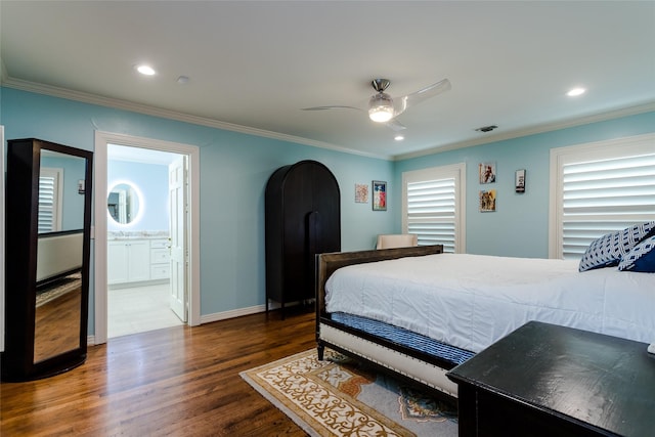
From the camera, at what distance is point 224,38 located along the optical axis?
2111 millimetres

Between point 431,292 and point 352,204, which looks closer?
point 431,292

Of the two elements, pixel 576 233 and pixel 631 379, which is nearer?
pixel 631 379

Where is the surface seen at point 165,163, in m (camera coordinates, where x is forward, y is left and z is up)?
(6.43, 3.29, 1.12)

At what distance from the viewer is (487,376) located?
903mm

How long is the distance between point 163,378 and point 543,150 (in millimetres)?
4835

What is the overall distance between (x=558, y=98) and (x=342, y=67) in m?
2.30

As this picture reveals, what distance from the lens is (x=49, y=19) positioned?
1918 millimetres

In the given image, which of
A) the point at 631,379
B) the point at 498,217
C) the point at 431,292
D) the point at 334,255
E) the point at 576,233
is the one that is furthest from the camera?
the point at 498,217

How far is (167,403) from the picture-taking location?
2102 millimetres

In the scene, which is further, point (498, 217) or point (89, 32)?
point (498, 217)

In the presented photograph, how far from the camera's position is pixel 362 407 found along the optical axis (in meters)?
2.01

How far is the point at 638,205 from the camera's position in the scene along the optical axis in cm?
337

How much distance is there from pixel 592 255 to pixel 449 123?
242 cm

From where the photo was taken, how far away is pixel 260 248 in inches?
167

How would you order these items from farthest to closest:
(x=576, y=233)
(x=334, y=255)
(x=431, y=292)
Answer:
(x=576, y=233), (x=334, y=255), (x=431, y=292)

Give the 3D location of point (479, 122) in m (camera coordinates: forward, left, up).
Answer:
(3.91, -1.88, 1.19)

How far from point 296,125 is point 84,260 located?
2640 mm

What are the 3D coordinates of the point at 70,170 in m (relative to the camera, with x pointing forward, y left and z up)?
(2.73, 2.22, 0.41)

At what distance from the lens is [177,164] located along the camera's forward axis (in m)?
4.07

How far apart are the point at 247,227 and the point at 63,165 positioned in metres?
1.96

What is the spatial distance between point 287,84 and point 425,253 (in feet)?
7.77

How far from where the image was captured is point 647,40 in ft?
7.08
